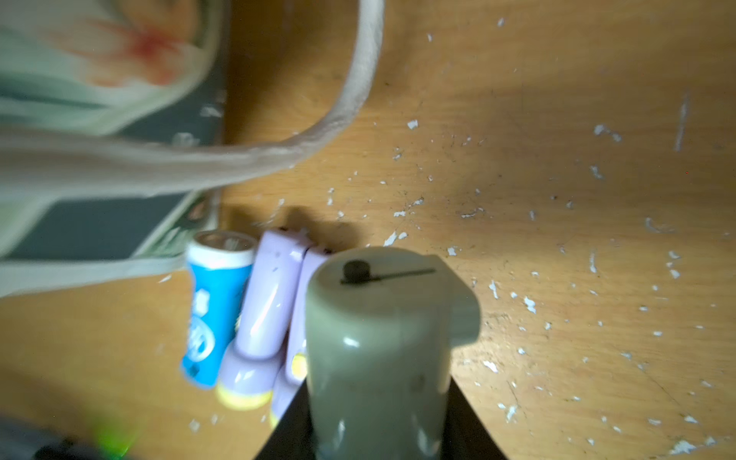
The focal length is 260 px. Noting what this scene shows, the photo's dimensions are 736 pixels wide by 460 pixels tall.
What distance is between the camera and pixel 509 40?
174 millimetres

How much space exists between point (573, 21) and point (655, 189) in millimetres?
112

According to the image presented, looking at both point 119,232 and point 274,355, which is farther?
point 274,355

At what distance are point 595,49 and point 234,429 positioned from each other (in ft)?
1.30

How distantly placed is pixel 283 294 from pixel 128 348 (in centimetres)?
21.8

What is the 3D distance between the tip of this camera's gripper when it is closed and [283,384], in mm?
116

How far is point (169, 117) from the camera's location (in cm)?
12.6

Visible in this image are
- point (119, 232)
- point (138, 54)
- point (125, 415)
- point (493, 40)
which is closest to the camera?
point (138, 54)

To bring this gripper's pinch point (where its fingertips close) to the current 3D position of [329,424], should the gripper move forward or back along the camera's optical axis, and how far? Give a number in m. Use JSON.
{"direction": "back", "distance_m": 0.030}

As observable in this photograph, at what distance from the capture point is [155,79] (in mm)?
114

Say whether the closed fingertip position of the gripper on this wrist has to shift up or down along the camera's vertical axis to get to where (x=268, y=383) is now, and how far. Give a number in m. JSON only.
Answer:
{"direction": "down", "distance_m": 0.054}

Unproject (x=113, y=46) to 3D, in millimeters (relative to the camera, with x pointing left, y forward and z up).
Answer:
(99, 100, 66)

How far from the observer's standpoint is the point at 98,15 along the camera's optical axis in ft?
0.31

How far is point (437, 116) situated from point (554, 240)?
11.2 centimetres

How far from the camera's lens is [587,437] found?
0.17 meters

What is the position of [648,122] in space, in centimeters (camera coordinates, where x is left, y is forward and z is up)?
(-17.2, 15.8, 6.1)

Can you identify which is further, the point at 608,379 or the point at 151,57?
the point at 608,379

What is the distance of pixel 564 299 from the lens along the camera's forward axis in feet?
0.57

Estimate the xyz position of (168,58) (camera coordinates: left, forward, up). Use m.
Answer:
(0.090, 0.115, 0.071)

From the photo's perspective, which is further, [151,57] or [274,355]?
[274,355]

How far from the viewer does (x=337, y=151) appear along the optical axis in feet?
0.67

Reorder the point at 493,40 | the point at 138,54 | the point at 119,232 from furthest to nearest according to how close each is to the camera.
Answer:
the point at 493,40 > the point at 119,232 > the point at 138,54

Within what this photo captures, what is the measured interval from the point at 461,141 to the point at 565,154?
0.07 m

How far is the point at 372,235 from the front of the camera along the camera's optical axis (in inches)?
7.89

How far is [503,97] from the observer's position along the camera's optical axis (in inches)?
6.92

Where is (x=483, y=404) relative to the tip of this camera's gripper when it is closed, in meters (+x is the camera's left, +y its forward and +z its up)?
(-0.078, 0.093, -0.068)

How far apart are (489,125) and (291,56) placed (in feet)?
0.53
